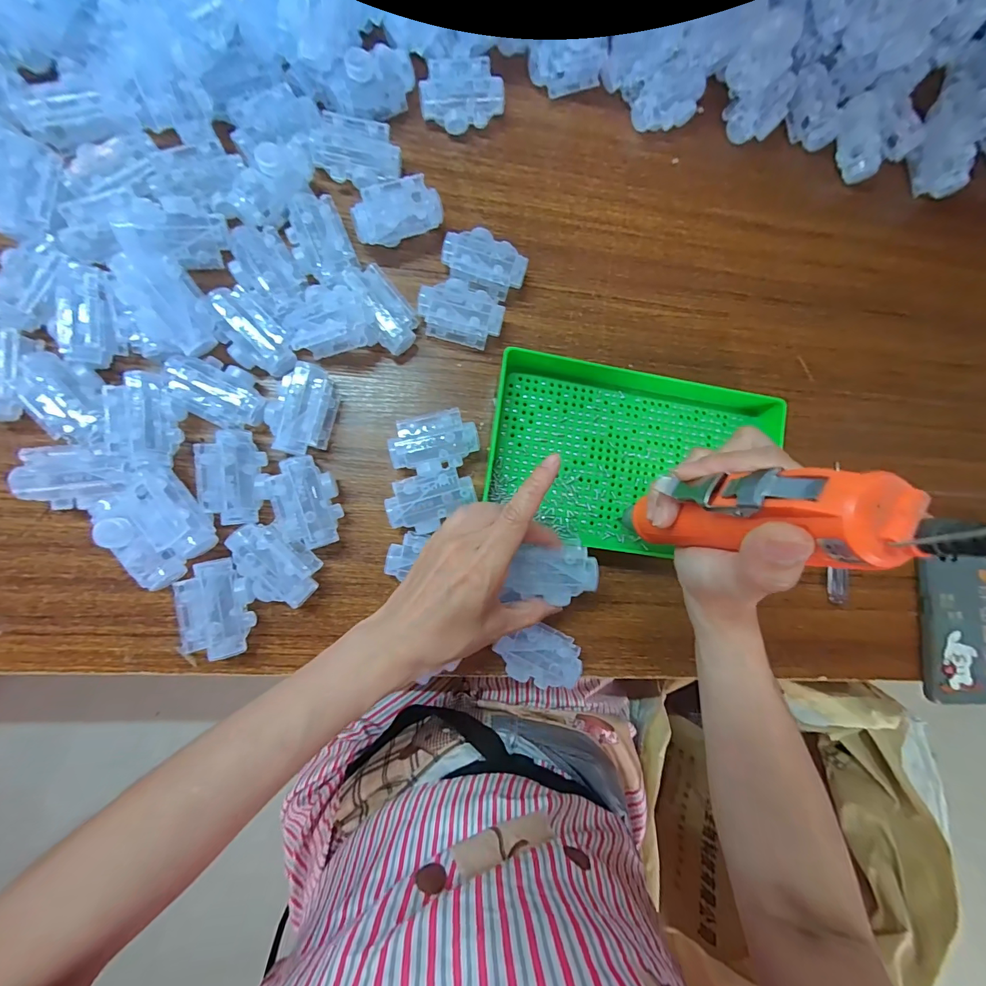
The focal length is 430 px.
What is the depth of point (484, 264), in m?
0.35
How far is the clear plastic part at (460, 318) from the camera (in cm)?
35.3
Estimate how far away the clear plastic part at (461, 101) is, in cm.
36.8
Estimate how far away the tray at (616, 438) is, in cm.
36.0
